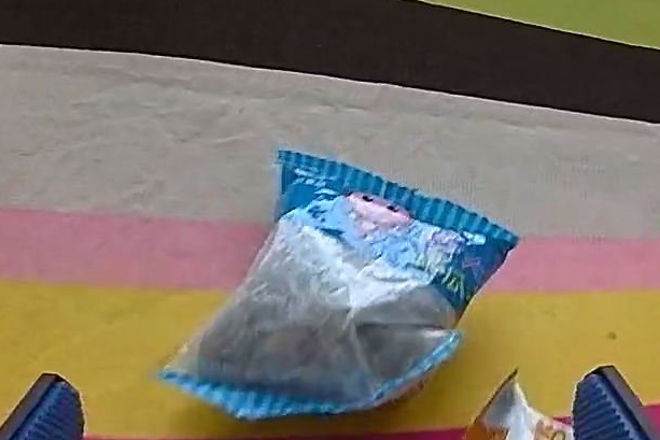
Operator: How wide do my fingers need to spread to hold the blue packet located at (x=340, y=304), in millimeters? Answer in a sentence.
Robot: The real-world width of the blue packet located at (x=340, y=304) is close to 55 millimeters.
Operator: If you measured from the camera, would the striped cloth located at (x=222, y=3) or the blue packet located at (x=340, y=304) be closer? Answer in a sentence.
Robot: Between the striped cloth located at (x=222, y=3) and the blue packet located at (x=340, y=304), the one that comes first in depth is the blue packet.
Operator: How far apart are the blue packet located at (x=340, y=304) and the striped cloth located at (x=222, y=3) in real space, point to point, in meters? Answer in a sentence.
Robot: Taking depth into account, the blue packet located at (x=340, y=304) and the striped cloth located at (x=222, y=3) are 0.138 meters apart.
